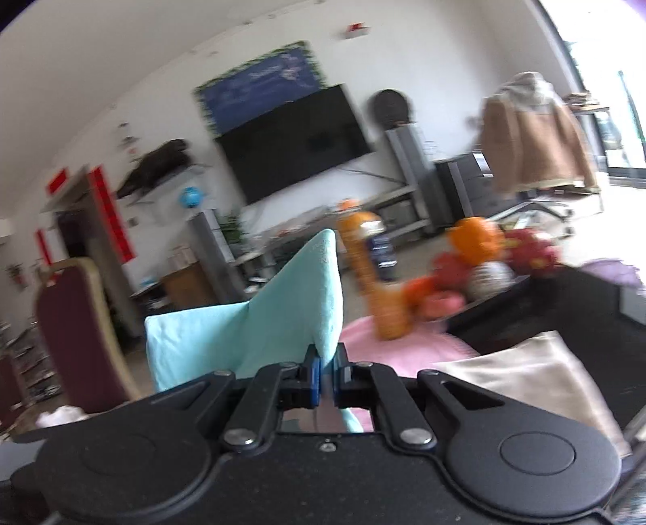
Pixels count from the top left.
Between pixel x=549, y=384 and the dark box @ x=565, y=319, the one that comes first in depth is pixel x=549, y=384.
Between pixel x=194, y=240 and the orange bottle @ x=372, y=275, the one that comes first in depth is the orange bottle @ x=372, y=275.
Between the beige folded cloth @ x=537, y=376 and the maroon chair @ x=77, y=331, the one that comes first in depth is the beige folded cloth.
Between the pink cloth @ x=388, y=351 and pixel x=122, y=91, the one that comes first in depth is the pink cloth @ x=388, y=351.
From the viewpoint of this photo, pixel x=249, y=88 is 223 cm away.
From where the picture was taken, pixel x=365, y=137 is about 236 cm away.
